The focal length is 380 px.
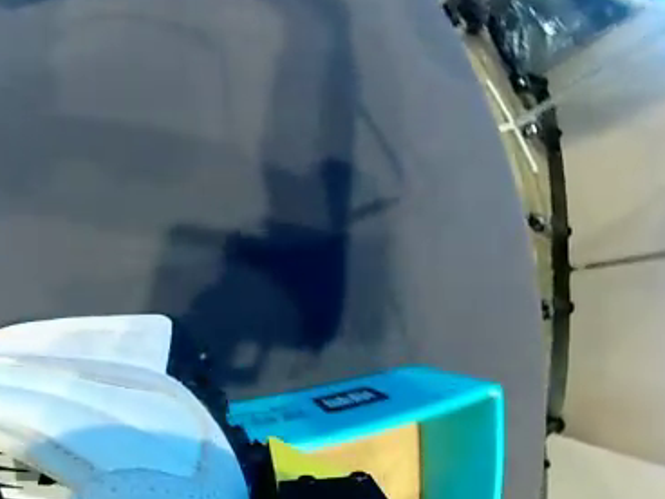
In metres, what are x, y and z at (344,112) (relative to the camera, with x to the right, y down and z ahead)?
(0.020, -0.162, 0.438)

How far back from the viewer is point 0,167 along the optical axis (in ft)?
0.98

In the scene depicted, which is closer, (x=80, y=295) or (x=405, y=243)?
(x=80, y=295)

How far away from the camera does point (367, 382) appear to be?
0.36 m

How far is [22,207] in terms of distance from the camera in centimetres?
30.2

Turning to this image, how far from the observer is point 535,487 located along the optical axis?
0.45 meters

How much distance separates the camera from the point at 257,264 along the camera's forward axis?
0.37m

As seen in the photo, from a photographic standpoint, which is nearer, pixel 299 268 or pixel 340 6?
pixel 299 268

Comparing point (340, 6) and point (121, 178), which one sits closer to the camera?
point (121, 178)

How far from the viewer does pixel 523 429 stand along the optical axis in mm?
454

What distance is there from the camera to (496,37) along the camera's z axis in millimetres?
1715

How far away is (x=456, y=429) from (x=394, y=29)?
0.52 m

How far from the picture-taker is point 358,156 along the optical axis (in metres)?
0.43

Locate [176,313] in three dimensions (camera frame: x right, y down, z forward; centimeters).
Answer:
(-14.8, 6.0, 33.8)

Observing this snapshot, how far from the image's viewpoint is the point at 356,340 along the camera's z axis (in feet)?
1.28

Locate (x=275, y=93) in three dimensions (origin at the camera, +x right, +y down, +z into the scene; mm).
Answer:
(-57, -182, 415)

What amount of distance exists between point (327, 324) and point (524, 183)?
157.0cm

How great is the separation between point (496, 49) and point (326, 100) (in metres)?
1.87

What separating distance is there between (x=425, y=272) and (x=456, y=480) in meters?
0.23

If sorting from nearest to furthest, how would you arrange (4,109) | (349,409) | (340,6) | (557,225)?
(349,409)
(4,109)
(340,6)
(557,225)

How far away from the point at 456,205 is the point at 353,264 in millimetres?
166

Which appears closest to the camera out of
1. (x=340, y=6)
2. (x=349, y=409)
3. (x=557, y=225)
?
(x=349, y=409)

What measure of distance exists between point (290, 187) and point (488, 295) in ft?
0.92
